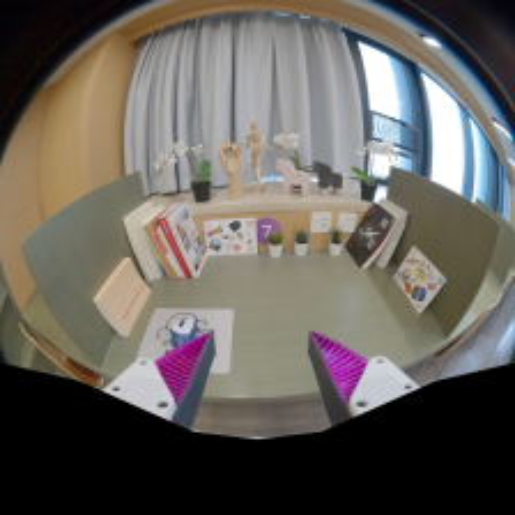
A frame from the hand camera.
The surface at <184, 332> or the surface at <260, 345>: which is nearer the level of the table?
The surface at <260, 345>.
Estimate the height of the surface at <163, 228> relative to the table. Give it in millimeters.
~202 mm.
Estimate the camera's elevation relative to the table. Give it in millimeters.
~431 mm.
